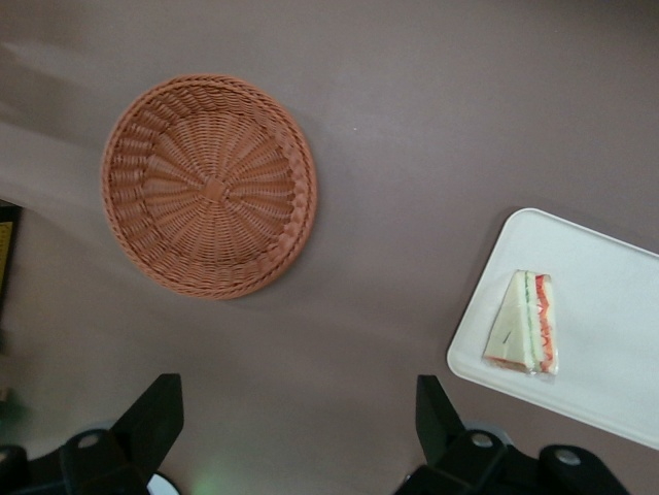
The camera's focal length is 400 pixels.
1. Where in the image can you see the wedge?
(526, 337)
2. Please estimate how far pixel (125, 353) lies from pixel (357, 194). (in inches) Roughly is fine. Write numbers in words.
Seventeen inches
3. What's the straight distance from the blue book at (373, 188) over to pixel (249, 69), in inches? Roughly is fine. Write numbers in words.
No blue book visible
